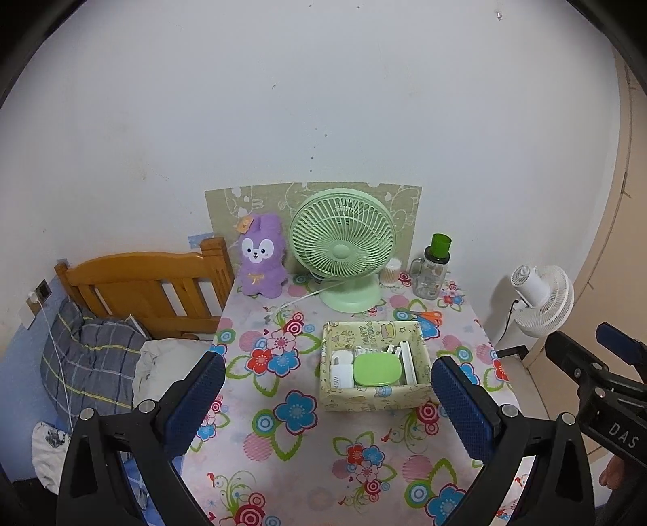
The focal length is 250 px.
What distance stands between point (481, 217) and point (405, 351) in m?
0.523

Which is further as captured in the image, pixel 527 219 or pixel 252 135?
pixel 527 219

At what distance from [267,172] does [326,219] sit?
10.38 inches

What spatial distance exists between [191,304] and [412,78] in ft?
3.215

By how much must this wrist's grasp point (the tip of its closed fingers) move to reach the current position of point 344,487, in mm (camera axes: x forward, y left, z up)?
(183, -31, -311)

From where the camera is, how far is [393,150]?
0.551 meters

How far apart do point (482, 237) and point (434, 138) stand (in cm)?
38.7

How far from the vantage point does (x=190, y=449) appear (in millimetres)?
345

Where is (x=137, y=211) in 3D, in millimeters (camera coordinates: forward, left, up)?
(592, 597, 225)

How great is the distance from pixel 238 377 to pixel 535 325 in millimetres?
951

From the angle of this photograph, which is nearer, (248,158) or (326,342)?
(326,342)

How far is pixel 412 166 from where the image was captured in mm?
577

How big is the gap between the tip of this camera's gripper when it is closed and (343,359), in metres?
0.388

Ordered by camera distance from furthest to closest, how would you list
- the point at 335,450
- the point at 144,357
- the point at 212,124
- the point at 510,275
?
1. the point at 510,275
2. the point at 144,357
3. the point at 212,124
4. the point at 335,450

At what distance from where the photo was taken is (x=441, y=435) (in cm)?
37.5

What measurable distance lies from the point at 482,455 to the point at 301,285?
685 millimetres

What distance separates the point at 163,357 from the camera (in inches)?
22.45

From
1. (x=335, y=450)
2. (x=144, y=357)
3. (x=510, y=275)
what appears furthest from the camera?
(x=510, y=275)

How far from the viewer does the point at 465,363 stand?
50.0 cm

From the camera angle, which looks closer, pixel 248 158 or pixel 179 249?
pixel 248 158

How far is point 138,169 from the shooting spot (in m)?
0.510

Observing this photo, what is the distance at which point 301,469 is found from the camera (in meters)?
0.340

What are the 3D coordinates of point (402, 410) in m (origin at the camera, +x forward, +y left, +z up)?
(0.427, -0.150, -0.251)

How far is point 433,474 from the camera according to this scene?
1.035 ft

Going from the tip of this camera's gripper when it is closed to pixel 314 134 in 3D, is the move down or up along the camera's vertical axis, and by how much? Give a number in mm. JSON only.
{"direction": "up", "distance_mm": 393}

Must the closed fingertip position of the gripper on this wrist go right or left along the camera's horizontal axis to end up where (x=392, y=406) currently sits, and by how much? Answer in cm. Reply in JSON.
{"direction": "right", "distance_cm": 12.2}

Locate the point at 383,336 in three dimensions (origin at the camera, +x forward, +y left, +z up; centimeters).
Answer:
(50.1, -12.0, -11.2)
